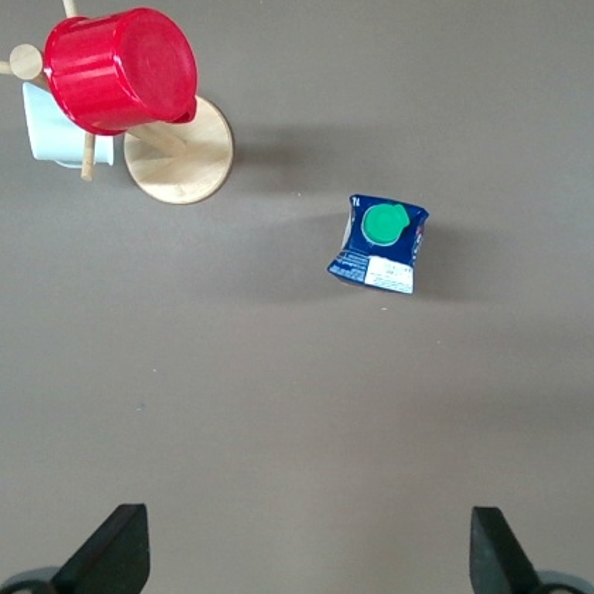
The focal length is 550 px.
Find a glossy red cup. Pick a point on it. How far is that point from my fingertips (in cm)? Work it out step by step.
Where the fingertips would meet: at (309, 540), depth ≈ 16.4 cm
Glossy red cup: at (120, 71), depth ≈ 33.0 cm
Forward = object depth - fingertip depth = 33.0 - 16.4 = 16.6 cm
Right of the fingertips ≈ -12.5 cm
Down from the fingertips ≈ -22.1 cm
Straight-line distance = √(forward² + right² + down²) = √(16.6² + (-12.5)² + (-22.1)²) = 30.3 cm
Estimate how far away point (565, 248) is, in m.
0.629
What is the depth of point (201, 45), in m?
0.616
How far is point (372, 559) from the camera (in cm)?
69.6
